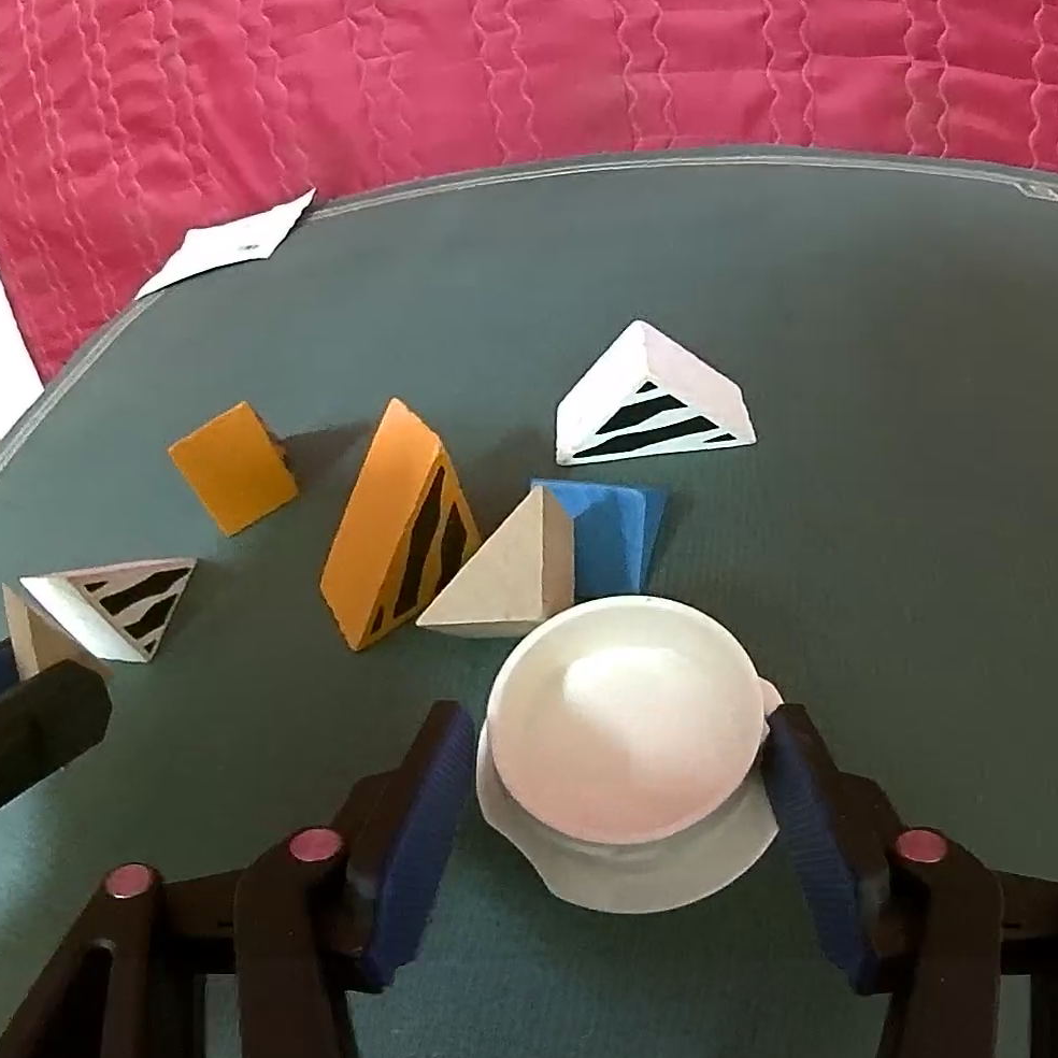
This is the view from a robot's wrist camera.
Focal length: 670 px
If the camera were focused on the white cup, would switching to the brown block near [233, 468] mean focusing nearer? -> No.
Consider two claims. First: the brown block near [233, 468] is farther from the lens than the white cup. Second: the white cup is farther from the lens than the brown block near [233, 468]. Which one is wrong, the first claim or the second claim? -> The second claim.
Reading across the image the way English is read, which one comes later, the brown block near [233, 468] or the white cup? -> The white cup.
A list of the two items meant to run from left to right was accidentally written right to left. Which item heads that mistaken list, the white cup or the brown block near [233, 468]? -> The white cup.
